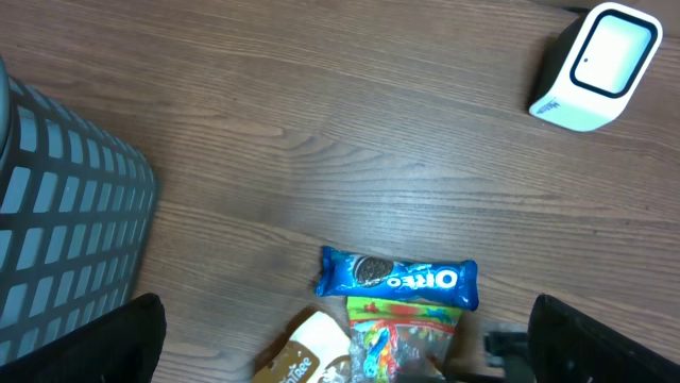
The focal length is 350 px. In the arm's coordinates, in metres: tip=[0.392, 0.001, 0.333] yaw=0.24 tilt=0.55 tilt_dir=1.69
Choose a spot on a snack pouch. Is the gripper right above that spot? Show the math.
Snack pouch: at (402, 331)
Spot straight below the gripper: (320, 242)
Error right in the picture: about 0.094 m
Error up in the picture: about -0.096 m
Picture right, in the arm's axes = (cos(yaw), sin(yaw)) = (cos(0.24), sin(0.24)) = (0.971, 0.238)
Picture up, in the arm's axes = (-sin(yaw), cos(yaw)) = (-0.238, 0.971)
Move = error right * picture right + error up * picture up = 0.094 * (0.971, 0.238) + (-0.096) * (-0.238, 0.971) = (0.114, -0.071) m
New position = tip + move = (0.392, 0.001) + (0.114, -0.071) = (0.506, -0.070) m
Distance to move = sqrt(0.114^2 + (-0.071)^2) = 0.134 m
Lined up (within 0.02 m)? 0.134 >= 0.02, so no
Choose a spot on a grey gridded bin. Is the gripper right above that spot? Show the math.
Grey gridded bin: at (79, 184)
Spot straight below the gripper: (320, 242)
Error right in the picture: about -0.174 m
Error up in the picture: about 0.049 m
Picture right, in the arm's axes = (cos(yaw), sin(yaw)) = (cos(0.24), sin(0.24)) = (0.971, 0.238)
Picture up, in the arm's axes = (-sin(yaw), cos(yaw)) = (-0.238, 0.971)
Move = error right * picture right + error up * picture up = -0.174 * (0.971, 0.238) + 0.049 * (-0.238, 0.971) = (-0.181, 0.006) m
New position = tip + move = (0.392, 0.001) + (-0.181, 0.006) = (0.211, 0.007) m
Distance to move = sqrt((-0.181)^2 + 0.006^2) = 0.181 m
Lined up (within 0.02 m)? 0.181 >= 0.02, so no
